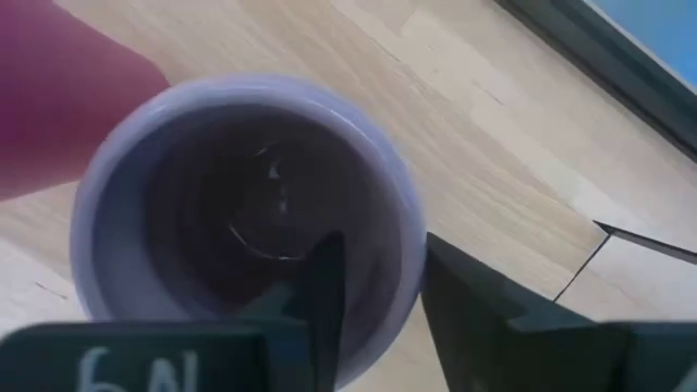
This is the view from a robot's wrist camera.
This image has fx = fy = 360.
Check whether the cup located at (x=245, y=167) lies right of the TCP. no
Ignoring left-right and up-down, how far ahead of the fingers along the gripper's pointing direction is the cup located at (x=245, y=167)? 5.0 centimetres
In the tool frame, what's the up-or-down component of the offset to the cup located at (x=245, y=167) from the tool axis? 1.3 centimetres up
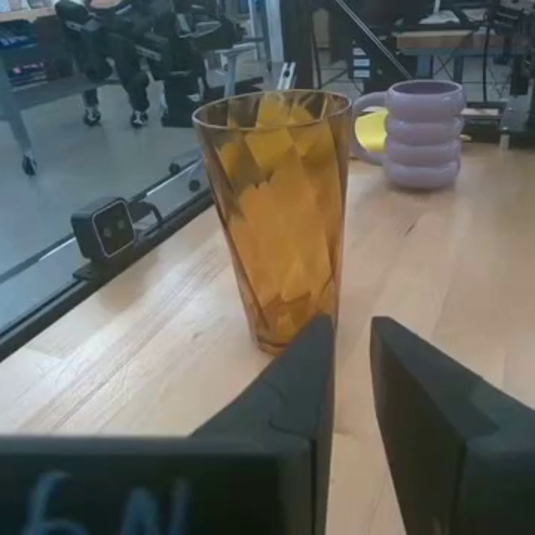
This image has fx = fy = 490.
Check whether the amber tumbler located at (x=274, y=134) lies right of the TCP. no
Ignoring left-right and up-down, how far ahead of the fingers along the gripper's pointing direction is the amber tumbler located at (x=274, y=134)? 15.2 centimetres
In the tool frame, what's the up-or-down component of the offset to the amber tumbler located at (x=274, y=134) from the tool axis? 3.2 centimetres up
